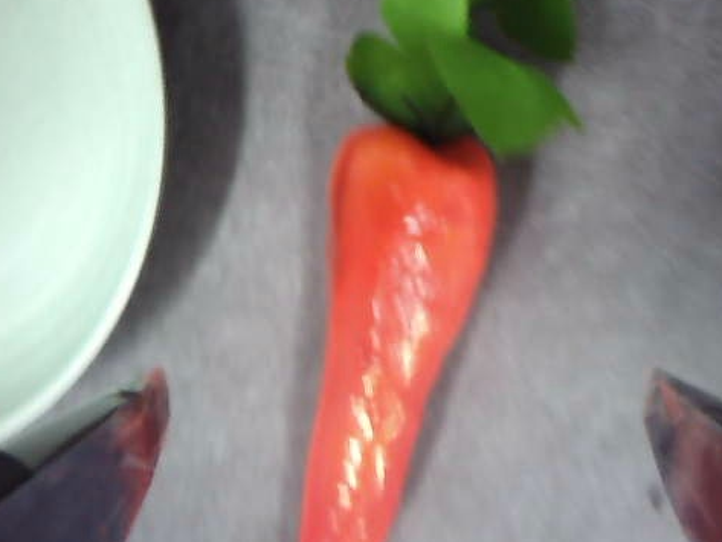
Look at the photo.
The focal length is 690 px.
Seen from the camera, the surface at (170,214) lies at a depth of 211 millimetres.
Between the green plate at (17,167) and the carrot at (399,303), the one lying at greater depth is the green plate.
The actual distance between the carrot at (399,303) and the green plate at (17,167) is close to 130 millimetres.
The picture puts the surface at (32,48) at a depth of 210 millimetres.
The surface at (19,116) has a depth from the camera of 214 millimetres.
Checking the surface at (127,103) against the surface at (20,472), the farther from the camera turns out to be the surface at (127,103).
